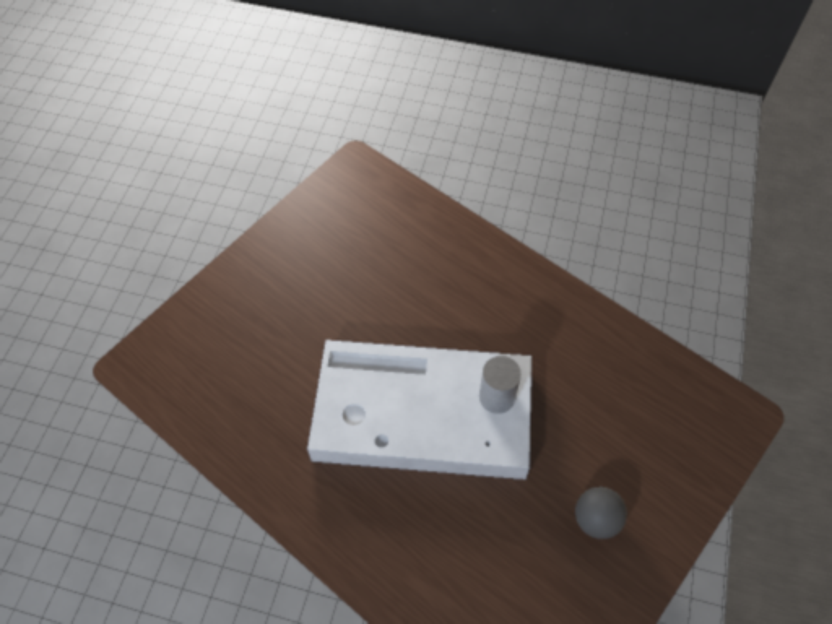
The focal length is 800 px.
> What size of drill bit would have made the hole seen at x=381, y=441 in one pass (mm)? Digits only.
12
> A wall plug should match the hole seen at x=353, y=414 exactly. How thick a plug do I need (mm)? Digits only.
20
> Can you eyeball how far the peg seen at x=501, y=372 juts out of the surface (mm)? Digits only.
48
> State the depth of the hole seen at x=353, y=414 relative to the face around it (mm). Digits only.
5
